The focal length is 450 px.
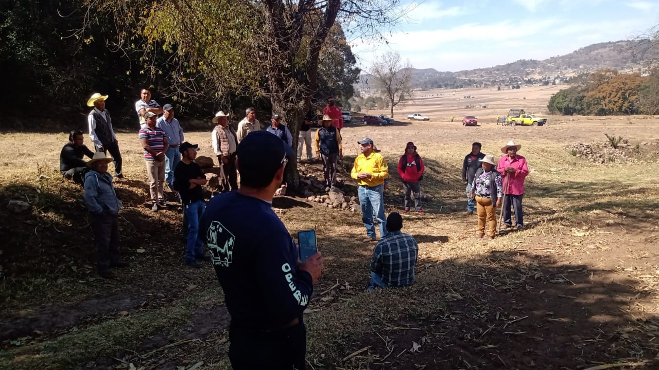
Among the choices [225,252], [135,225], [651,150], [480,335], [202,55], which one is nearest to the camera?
[225,252]

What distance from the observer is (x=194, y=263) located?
23.8ft

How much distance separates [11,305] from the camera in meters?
5.55

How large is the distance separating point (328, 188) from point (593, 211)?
20.0 feet

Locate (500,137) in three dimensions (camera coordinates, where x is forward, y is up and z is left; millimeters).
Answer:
(27312, 2862, -10288)

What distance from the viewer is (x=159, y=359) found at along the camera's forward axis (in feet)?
14.4

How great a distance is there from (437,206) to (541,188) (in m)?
5.63

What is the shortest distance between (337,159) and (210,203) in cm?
1014

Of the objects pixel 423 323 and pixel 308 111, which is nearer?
pixel 423 323

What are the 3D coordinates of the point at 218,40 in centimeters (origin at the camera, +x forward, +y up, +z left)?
(985, 313, 242)

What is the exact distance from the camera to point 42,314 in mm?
5453

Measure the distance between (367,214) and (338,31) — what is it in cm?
532

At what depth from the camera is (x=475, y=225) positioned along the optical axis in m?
10.2

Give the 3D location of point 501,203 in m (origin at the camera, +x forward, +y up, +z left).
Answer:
(8.30, -0.34, -3.14)

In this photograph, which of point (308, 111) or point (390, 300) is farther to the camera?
point (308, 111)

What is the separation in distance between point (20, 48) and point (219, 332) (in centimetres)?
1976

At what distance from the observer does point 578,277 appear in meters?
5.79

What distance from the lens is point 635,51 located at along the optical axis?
18453 mm

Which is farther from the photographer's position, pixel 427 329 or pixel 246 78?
pixel 246 78

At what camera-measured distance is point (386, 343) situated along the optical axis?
426 cm

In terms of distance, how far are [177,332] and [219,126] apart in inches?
211

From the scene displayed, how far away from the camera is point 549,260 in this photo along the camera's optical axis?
21.3ft

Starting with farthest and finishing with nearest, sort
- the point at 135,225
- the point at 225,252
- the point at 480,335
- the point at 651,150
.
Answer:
1. the point at 651,150
2. the point at 135,225
3. the point at 480,335
4. the point at 225,252
